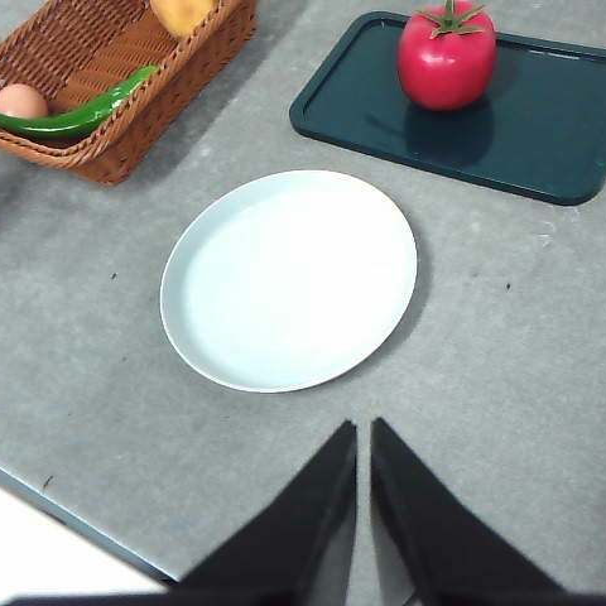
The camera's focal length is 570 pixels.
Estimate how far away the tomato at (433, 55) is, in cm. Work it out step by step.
Actual span ≈ 7.5 cm
Edge pixels: (397, 55), (495, 55)
Apparent span = 495 - 397 = 98 px
Distance from the camera = focal length · actual span / apparent span = 570 · 7.5 / 98 = 43.6 cm
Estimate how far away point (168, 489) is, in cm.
35.4
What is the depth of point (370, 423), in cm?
35.4
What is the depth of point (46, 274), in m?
0.461
